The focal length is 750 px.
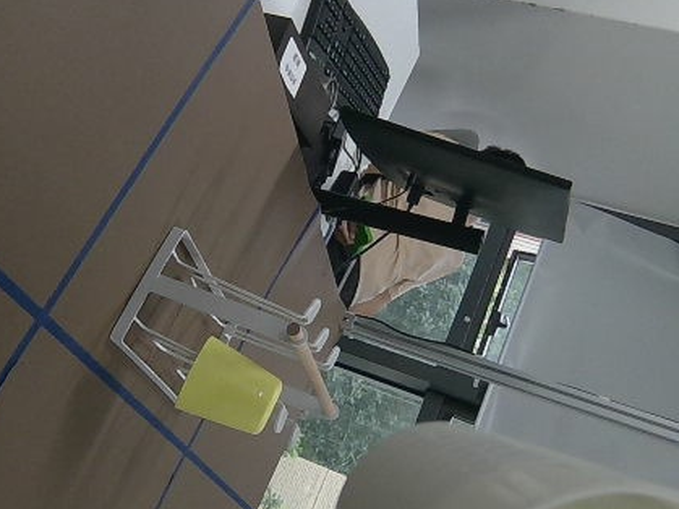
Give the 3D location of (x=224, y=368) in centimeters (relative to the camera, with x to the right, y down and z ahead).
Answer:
(-10.3, 10.2, 67.1)

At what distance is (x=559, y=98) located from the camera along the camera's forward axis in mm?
2542

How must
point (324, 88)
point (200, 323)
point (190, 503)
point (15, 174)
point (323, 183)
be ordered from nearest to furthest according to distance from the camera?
point (15, 174) → point (200, 323) → point (190, 503) → point (324, 88) → point (323, 183)

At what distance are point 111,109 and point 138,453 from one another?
40.4 centimetres

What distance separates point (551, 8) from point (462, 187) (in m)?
1.357

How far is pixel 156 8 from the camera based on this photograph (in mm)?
628

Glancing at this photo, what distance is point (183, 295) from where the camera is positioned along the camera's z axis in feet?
2.334

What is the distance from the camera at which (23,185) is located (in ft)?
1.780

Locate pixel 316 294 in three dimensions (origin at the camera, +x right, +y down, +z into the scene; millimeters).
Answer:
(-37, 65, 1237)

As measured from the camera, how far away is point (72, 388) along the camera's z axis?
67.2cm

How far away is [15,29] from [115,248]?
230 mm

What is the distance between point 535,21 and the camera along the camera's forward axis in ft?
7.570

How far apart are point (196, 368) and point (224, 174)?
246 millimetres

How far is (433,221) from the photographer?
1.222 meters

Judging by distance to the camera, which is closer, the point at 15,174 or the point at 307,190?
the point at 15,174

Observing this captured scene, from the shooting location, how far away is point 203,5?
69.1 centimetres

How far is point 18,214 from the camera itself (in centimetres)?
54.5

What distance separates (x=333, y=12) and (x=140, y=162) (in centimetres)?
63.1

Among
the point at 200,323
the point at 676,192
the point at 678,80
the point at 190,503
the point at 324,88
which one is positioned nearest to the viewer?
the point at 200,323

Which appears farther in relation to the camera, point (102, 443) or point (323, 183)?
point (323, 183)

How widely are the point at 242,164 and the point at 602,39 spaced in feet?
5.730

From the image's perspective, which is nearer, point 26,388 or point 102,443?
point 26,388

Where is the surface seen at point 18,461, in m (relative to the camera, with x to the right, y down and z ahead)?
(-0.271, 0.175, 0.629)
